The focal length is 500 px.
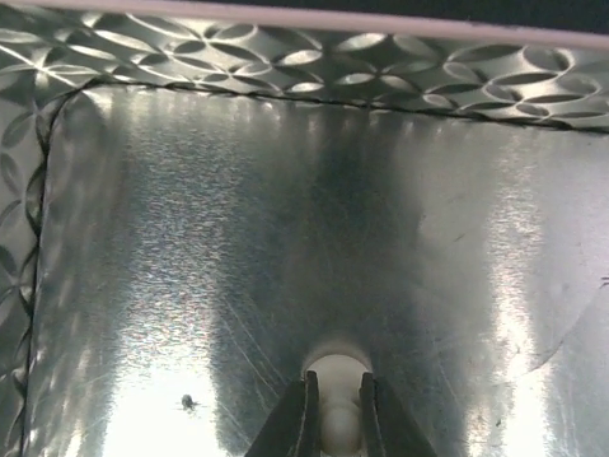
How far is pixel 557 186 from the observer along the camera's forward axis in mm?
105

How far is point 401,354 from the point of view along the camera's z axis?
0.351 ft

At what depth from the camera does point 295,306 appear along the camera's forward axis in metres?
0.109

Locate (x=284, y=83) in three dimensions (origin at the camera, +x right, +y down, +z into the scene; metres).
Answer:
(-0.004, -0.027, 0.093)

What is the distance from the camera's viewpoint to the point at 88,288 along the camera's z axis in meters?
0.112

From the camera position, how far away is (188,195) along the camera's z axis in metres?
0.111

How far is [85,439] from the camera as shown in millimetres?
111

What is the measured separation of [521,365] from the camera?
106 millimetres

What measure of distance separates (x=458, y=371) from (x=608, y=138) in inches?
2.36

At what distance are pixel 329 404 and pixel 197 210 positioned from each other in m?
0.050

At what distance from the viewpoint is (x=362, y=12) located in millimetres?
109

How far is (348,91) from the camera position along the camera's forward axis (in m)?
0.093

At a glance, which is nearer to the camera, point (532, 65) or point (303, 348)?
point (532, 65)

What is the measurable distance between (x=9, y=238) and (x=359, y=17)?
0.258ft

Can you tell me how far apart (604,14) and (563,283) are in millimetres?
59

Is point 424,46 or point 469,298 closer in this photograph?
point 424,46

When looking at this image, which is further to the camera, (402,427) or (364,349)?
(364,349)

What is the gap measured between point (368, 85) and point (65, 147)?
6.8 cm

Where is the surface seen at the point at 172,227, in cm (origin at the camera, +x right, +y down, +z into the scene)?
(-2.9, 0.0, 11.1)

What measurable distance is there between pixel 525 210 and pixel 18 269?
0.107 meters

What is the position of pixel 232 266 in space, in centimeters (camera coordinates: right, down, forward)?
(-1.6, 0.8, 11.0)
